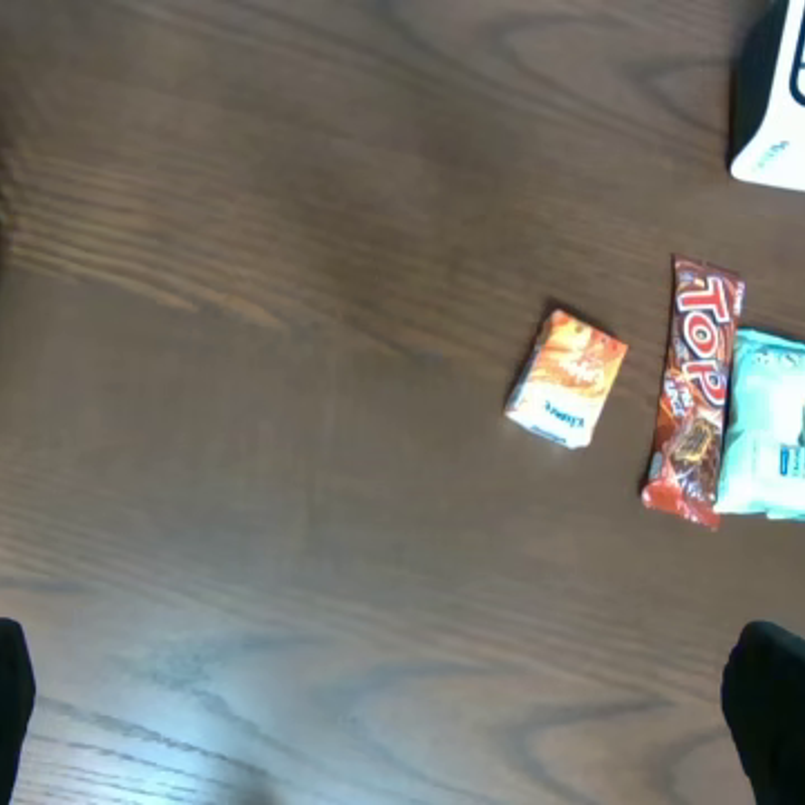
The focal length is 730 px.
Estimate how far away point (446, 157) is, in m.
0.504
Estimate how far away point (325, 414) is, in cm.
46.7
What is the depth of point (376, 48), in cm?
51.3
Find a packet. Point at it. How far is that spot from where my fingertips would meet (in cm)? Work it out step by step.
Where the fingertips would meet: at (368, 660), depth ≈ 9.5 cm
Packet: at (781, 481), depth ≈ 44.9 cm
Forward = object depth − fingertip depth = 44.9 − 9.5 = 35.4 cm
Right of the fingertips ≈ 25.4 cm
Down from the fingertips ≈ 1.5 cm
Straight-line distance = √(forward² + right² + down²) = √(35.4² + 25.4² + 1.5²) = 43.6 cm
